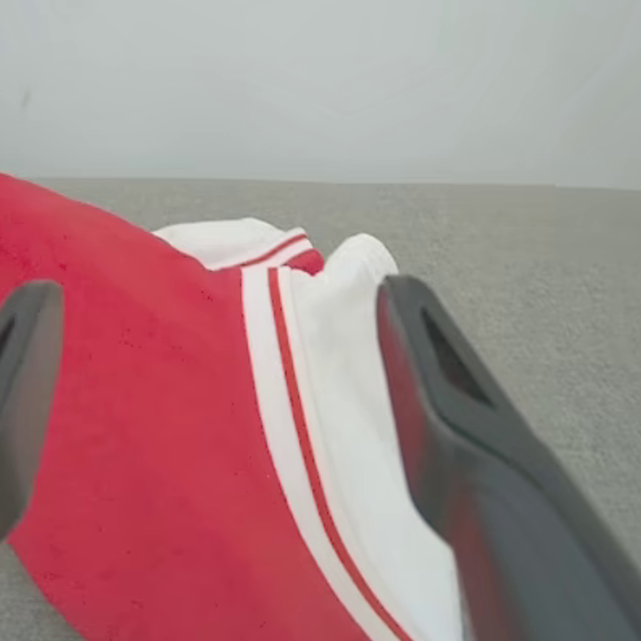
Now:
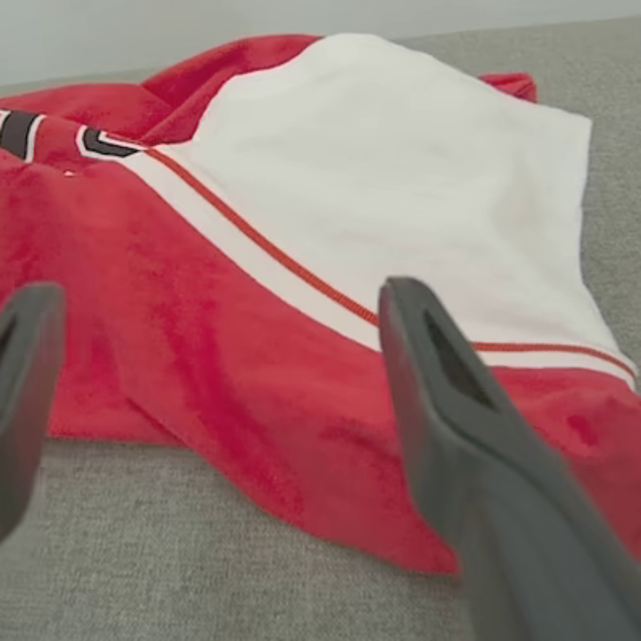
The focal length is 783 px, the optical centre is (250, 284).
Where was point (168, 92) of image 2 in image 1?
out of view
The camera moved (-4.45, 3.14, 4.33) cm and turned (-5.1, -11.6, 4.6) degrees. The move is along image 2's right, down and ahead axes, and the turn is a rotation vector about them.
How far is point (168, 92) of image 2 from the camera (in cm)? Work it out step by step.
In image 1: out of view, so can't triangulate
Estimated depth ≈ 30.4 cm
